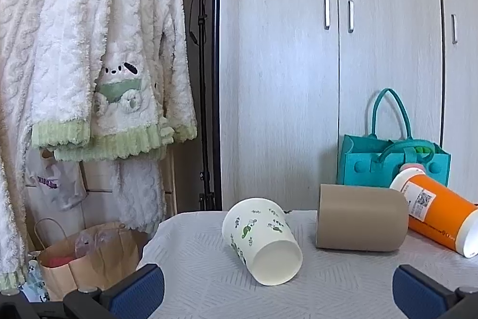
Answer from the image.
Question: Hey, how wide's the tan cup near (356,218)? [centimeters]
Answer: Approximately 7.3 cm

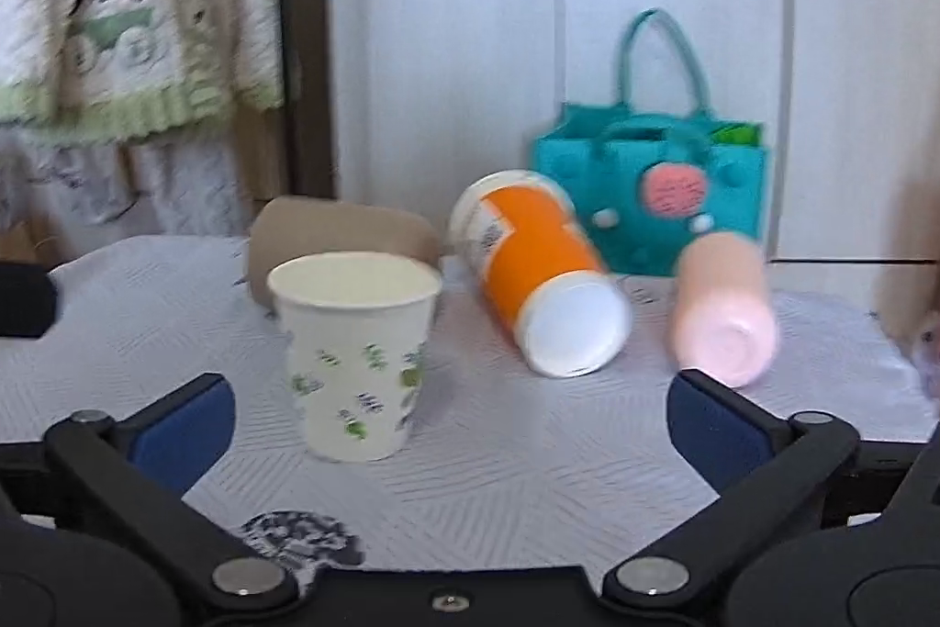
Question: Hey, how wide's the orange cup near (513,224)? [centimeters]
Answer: Approximately 6.6 cm

